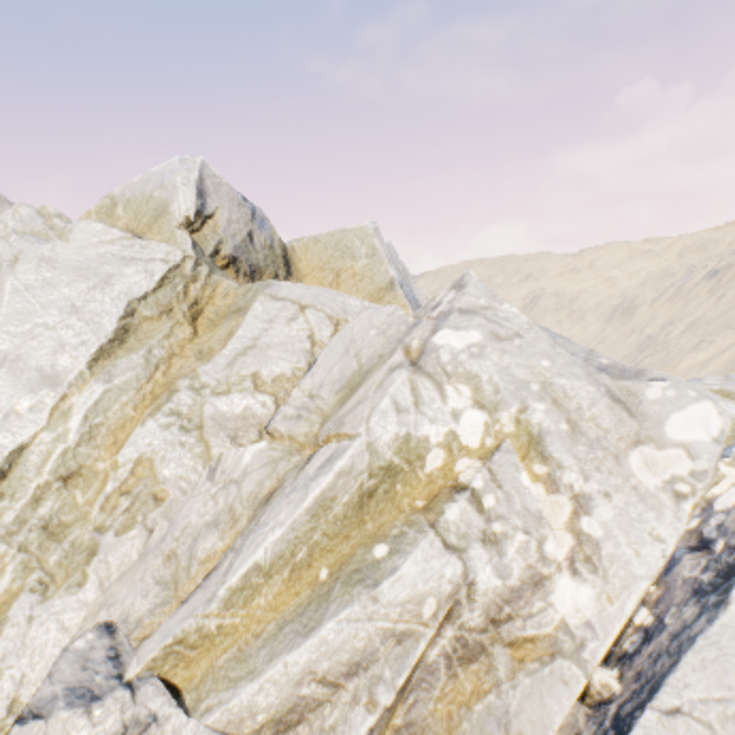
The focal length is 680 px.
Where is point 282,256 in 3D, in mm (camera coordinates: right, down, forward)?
(-2785, -3569, 21188)

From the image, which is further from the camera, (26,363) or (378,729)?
(26,363)

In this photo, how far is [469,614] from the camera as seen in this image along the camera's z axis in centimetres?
848

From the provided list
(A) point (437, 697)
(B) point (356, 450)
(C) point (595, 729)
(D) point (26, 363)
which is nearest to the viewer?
(C) point (595, 729)

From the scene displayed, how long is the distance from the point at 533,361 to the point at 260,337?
6668 mm

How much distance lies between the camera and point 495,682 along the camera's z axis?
27.3ft

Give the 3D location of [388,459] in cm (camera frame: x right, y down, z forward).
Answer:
(21, 117, 956)

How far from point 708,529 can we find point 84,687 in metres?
8.29

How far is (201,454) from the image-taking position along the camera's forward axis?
44.7 ft

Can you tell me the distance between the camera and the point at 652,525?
27.5 feet

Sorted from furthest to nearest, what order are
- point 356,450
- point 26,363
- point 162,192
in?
point 162,192 > point 26,363 > point 356,450

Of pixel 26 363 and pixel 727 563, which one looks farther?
pixel 26 363

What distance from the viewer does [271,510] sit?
1001 cm

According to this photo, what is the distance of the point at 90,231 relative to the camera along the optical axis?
53.8ft

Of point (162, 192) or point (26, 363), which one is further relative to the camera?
point (162, 192)

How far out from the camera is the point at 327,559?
31.1 ft

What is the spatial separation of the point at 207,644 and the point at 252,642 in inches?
29.4

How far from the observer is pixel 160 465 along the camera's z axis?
13341 millimetres

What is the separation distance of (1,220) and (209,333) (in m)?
7.72

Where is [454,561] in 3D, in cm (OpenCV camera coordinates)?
(91, 215, 843)

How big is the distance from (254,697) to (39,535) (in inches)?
265

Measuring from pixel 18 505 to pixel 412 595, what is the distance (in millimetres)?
8354

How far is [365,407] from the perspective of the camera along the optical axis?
10271mm
